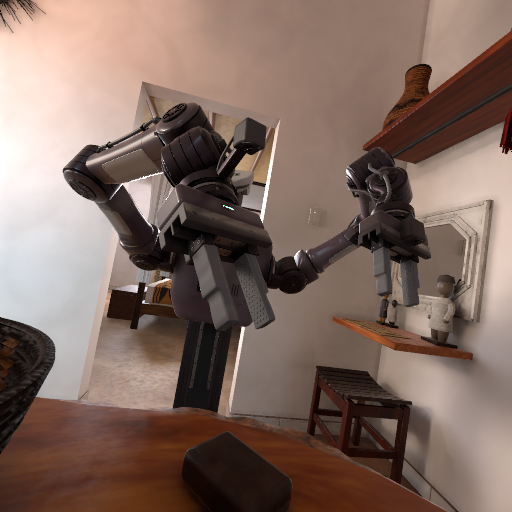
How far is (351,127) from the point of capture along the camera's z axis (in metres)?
1.90

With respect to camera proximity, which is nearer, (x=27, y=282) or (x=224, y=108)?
(x=27, y=282)

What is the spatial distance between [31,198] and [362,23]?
2523mm

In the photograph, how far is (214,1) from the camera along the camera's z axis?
1755 mm

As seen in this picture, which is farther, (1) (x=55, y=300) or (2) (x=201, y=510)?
(1) (x=55, y=300)

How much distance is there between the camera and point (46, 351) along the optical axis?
0.683 feet

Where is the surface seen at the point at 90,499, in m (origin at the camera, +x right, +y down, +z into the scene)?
(-0.134, 0.197, 0.214)

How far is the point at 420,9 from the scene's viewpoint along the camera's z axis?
2.03 m

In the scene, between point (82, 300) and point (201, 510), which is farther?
point (82, 300)

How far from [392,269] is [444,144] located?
2.721 ft

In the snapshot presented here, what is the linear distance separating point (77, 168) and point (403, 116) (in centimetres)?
157.3

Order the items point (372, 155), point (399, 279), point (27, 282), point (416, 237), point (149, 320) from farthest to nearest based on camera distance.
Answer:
point (149, 320)
point (399, 279)
point (27, 282)
point (372, 155)
point (416, 237)

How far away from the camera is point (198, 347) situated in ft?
3.11

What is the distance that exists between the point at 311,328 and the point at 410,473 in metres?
0.92

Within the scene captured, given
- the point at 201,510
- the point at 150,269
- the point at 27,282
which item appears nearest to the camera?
the point at 201,510

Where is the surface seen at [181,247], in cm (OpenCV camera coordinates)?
(-7.0, -0.8, 24.9)

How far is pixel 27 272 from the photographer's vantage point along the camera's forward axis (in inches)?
59.87

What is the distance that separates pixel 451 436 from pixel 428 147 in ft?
5.23

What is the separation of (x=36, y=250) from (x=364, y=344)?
216.3 centimetres

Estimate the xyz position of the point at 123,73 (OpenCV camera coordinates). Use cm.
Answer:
(-82.2, -113.3, 164.3)

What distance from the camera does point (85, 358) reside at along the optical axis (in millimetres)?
1559

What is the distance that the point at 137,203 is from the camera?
6.56 m

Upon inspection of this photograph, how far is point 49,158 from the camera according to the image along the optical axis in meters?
1.56
